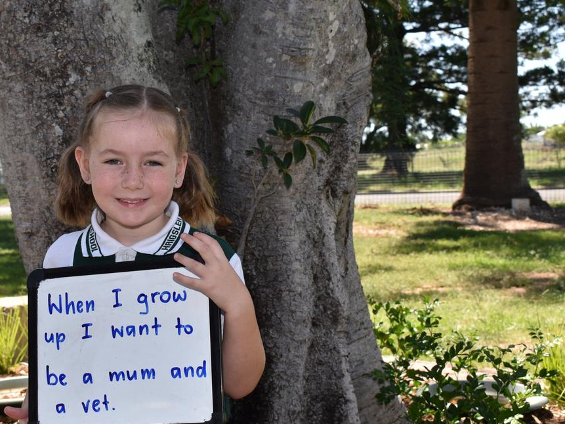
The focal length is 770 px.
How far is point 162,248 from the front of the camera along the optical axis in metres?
2.20

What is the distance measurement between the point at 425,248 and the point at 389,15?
7.75 meters

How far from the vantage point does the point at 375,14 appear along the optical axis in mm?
4197

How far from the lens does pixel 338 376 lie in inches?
126

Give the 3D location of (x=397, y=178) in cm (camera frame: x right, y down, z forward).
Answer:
(361, -107, 2475)

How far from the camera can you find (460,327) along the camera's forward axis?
6470 mm

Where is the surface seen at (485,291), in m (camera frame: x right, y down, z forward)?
(2.10, 0.82, 8.20)

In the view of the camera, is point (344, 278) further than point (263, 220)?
Yes

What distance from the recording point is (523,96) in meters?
29.6

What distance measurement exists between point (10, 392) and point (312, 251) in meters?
2.40

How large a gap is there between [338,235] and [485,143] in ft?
37.8

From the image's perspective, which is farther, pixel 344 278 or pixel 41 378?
pixel 344 278

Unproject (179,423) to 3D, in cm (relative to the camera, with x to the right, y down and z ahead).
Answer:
(-27, 56, 203)

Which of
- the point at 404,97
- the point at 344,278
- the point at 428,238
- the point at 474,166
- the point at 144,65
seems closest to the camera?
the point at 144,65

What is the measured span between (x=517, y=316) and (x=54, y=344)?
542cm

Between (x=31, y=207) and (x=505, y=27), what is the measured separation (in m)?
12.7

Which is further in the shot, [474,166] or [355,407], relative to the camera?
[474,166]

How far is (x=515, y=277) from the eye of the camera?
8863 millimetres

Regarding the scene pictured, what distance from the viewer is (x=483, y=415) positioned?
2.82 metres

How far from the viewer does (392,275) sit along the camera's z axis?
942 cm

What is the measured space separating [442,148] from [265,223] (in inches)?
1064

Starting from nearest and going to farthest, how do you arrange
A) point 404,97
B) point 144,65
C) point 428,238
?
point 144,65 → point 404,97 → point 428,238

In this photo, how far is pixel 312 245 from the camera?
3144 mm
